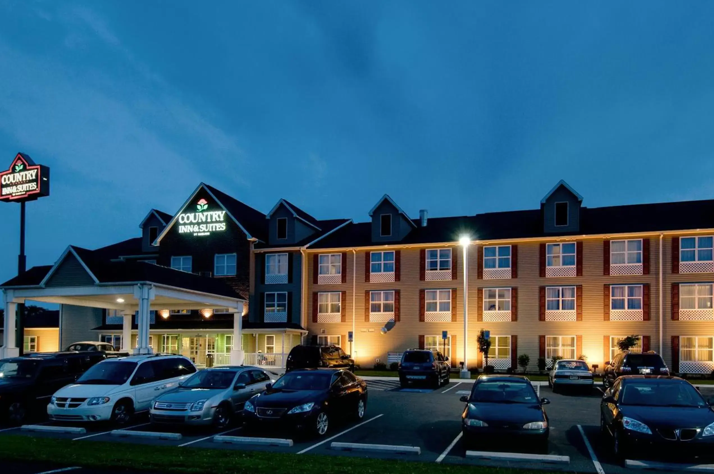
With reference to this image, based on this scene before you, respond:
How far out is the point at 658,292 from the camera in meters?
35.6

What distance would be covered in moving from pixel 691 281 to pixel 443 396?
65.6ft

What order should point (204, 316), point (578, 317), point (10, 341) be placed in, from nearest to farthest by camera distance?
point (10, 341) → point (578, 317) → point (204, 316)

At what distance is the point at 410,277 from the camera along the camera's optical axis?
4095 centimetres

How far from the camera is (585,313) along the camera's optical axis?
36919 mm

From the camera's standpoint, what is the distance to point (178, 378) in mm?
18814

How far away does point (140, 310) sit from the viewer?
28.9m

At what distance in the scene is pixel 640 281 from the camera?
36.0 metres

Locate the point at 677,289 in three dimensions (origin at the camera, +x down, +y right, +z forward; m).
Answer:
(3.08, 18.65, 35.27)

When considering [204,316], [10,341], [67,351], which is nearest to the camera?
[67,351]

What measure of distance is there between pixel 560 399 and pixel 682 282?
17.3m

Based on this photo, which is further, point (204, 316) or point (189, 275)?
point (204, 316)

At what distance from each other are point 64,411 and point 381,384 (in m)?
15.9

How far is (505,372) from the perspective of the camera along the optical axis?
120ft

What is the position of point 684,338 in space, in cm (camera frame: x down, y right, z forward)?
(583, 1884, 3486)

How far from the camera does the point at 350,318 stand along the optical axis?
41912 millimetres

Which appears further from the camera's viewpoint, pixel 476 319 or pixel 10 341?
pixel 476 319

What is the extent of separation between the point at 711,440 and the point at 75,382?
610 inches

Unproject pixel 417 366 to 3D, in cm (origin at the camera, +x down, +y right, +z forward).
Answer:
(565, 263, 2685)

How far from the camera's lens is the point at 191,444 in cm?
1356

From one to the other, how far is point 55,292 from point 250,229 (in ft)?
53.1

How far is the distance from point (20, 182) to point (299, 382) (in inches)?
1165
